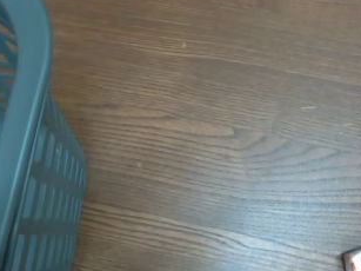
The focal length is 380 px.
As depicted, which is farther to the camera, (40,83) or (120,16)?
(120,16)

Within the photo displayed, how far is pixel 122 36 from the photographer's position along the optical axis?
0.510m

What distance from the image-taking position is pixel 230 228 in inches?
17.36

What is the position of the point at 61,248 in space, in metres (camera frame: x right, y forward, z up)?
(-0.108, 0.351, -0.103)

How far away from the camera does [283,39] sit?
1.649 feet

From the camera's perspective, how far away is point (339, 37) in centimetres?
50.1

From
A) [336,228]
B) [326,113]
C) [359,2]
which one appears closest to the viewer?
[336,228]

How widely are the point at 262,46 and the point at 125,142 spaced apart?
0.713 feet

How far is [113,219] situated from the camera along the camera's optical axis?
44.9 centimetres

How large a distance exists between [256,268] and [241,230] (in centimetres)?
4.5

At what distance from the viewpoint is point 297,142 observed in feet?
1.528

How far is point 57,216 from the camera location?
32.6 cm

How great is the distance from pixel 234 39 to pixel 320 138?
169mm

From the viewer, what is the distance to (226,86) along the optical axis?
488 millimetres

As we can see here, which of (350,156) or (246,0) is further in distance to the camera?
(246,0)

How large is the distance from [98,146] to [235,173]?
0.171 metres

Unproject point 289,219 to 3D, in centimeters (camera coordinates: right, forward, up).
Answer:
(12.9, 44.1, -9.9)

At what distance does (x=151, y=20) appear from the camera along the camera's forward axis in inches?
20.27

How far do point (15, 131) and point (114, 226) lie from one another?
285 mm

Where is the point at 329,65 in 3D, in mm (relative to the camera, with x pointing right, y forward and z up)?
(195, 491, 91)

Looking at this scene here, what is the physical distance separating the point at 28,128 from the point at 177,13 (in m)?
0.375

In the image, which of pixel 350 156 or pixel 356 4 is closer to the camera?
pixel 350 156

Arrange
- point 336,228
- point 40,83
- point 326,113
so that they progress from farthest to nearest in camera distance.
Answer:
point 326,113
point 336,228
point 40,83
